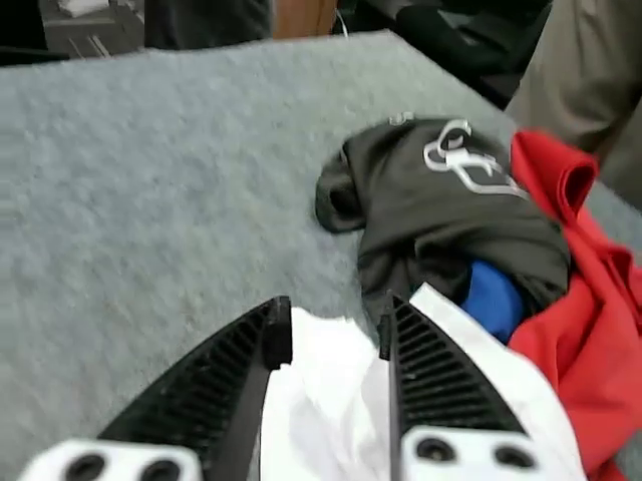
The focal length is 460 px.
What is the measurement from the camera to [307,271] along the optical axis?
0.295 m

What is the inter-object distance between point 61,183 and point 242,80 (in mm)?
206

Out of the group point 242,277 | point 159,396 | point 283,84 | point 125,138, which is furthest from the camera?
point 283,84

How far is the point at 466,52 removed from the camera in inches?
44.18

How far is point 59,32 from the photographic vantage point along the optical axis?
1.722 meters

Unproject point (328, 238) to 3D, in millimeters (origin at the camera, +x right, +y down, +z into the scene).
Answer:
(13, 3, 319)

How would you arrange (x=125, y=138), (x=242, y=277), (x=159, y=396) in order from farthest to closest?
(x=125, y=138) > (x=242, y=277) > (x=159, y=396)

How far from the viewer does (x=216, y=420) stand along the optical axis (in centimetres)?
8.6

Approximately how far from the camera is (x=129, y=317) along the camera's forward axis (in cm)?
25.5

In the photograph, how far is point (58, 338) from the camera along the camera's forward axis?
240mm

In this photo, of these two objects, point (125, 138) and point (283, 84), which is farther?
point (283, 84)

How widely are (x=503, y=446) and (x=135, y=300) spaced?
9.03 inches

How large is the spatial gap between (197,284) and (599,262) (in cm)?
25.1

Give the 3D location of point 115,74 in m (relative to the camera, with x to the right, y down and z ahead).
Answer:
(-0.183, -0.151, 0.433)

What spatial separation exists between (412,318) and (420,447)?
4.6cm

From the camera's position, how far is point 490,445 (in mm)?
75

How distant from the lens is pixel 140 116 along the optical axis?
39.0cm

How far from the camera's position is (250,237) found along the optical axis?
1.008 feet

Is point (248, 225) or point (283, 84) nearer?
point (248, 225)

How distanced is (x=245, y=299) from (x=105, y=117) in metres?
0.219

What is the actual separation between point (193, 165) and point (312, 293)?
0.477 feet

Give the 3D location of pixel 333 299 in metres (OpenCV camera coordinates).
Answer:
(0.015, 0.040, 0.283)

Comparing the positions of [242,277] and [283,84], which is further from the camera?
[283,84]
